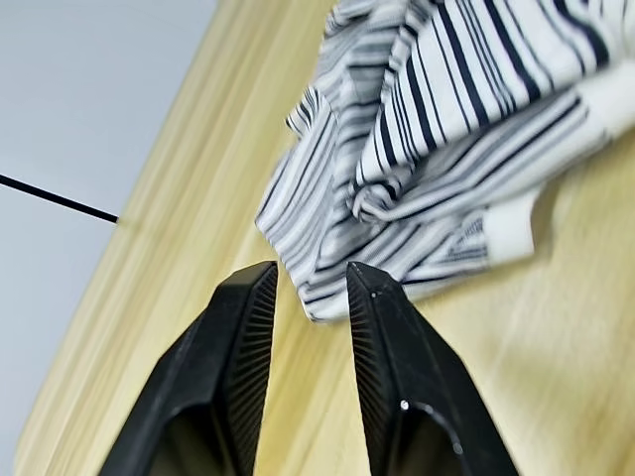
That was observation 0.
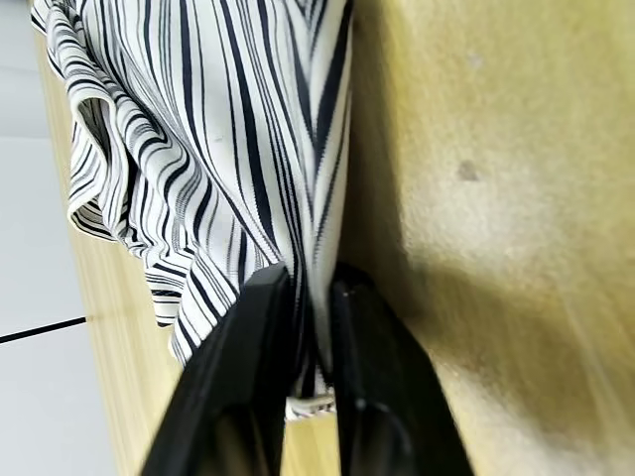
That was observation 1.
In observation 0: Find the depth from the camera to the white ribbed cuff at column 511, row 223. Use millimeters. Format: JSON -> {"result_mm": 116}
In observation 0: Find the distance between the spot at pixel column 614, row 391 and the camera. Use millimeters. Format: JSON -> {"result_mm": 90}
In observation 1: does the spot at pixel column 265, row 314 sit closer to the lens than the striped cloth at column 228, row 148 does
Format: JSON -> {"result": true}
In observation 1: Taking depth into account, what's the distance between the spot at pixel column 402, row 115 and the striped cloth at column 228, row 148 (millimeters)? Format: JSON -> {"result_mm": 59}
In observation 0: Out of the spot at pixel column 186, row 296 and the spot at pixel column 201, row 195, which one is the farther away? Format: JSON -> {"result": "spot at pixel column 201, row 195"}
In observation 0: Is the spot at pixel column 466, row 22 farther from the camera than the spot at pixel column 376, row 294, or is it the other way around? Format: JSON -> {"result": "spot at pixel column 466, row 22"}
